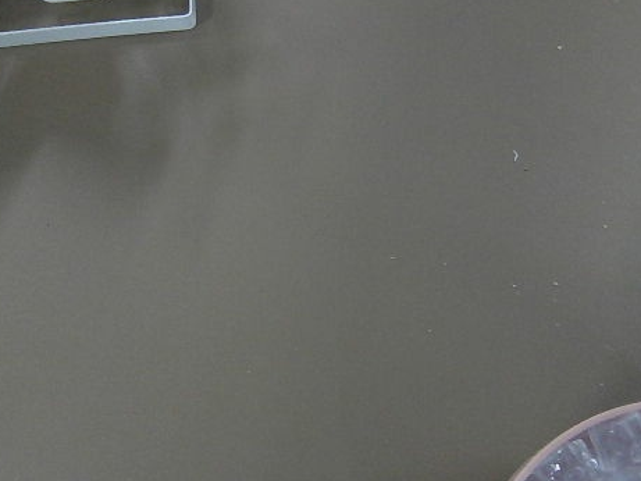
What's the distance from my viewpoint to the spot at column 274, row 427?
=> Roughly 365 mm.
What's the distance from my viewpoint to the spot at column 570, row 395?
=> Approximately 372 mm.
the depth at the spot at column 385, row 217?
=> Around 402 mm.
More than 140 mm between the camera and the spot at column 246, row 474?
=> Yes
